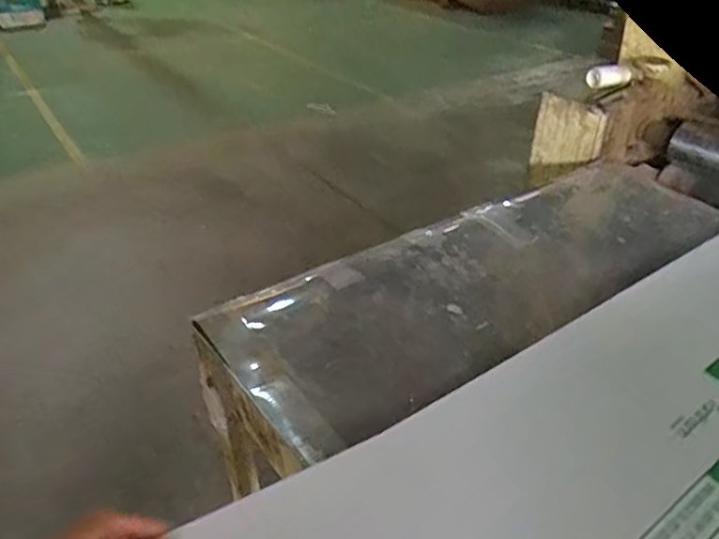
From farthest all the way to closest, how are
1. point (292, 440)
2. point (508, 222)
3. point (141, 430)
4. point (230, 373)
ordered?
point (141, 430)
point (508, 222)
point (230, 373)
point (292, 440)

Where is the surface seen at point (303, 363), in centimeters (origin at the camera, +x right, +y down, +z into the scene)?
(-6.8, 11.5, 70.5)

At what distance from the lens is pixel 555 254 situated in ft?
3.032

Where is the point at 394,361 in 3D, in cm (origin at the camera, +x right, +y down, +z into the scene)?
(4.3, 11.3, 70.7)

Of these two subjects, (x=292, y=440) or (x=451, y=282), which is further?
(x=451, y=282)

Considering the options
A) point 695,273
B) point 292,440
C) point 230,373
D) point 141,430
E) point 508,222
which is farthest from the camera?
point 141,430

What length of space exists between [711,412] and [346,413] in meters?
0.403

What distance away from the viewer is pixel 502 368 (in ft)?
2.234

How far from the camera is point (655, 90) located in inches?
46.64

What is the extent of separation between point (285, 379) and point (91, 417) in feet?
4.227

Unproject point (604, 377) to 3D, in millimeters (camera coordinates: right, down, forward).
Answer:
(281, 125, 664)

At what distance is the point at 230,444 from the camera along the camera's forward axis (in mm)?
868

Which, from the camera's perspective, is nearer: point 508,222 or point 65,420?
point 508,222

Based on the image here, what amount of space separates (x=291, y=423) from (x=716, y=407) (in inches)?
18.59

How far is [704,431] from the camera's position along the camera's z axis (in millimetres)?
620

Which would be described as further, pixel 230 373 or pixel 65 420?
pixel 65 420

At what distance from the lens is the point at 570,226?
39.04 inches

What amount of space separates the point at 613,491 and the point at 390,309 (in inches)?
13.64

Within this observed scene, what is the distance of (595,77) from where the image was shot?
1235mm

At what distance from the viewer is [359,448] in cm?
57.8

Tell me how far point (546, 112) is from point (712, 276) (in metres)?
0.553

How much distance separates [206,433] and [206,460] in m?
0.090

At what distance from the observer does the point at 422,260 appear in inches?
34.78
